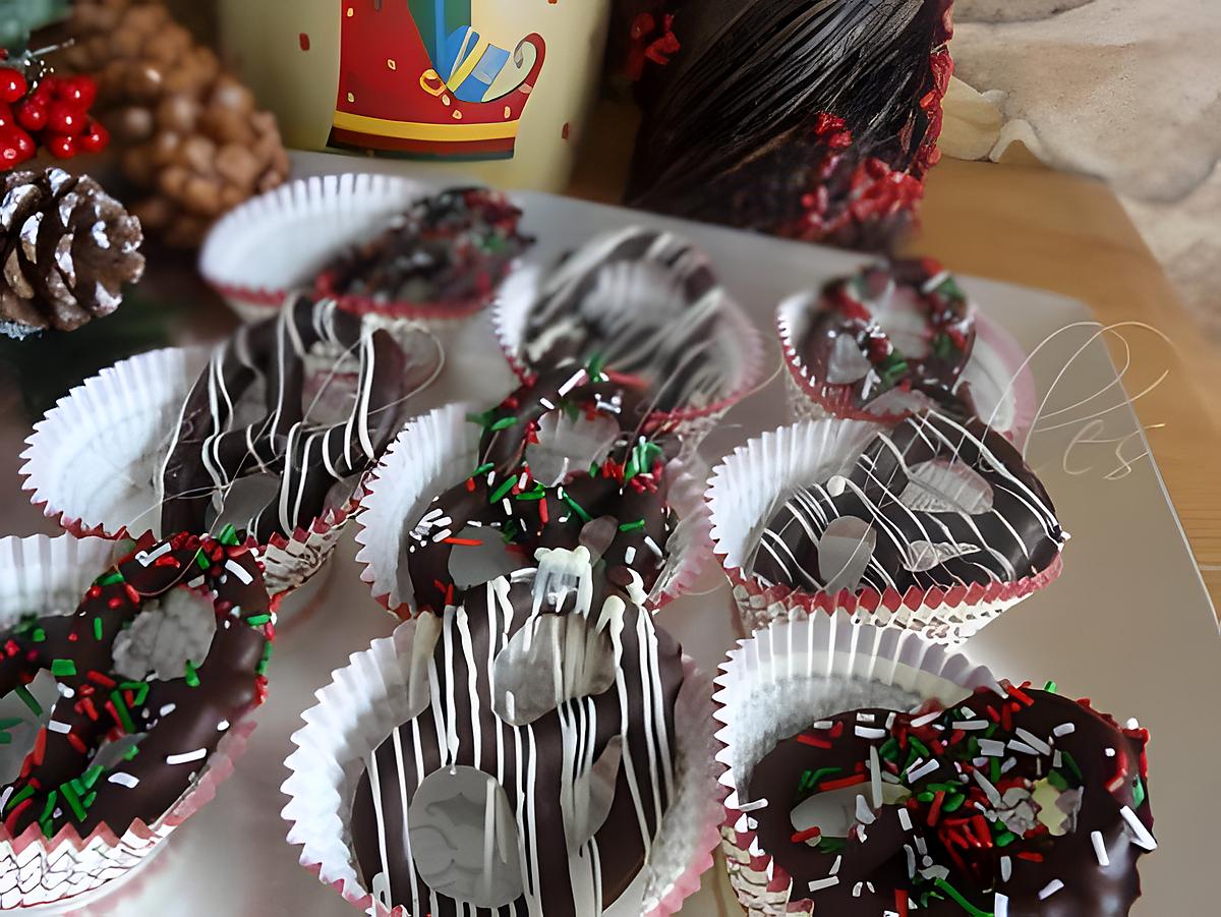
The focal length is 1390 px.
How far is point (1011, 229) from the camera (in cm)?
21.0
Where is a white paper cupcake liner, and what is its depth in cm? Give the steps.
Location: (804, 468)
Opposite edges: (713, 470), (984, 624)
Size in pixels = √((984 − 713)² + (624 − 470)²) = 312 px
Actual size ≈ 5.8 cm
Distance from the camera = focal length × actual size / size in pixels = 1390 × 5.8 / 312 = 25.8 cm
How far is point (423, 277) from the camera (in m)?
0.249
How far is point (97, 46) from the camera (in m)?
0.205
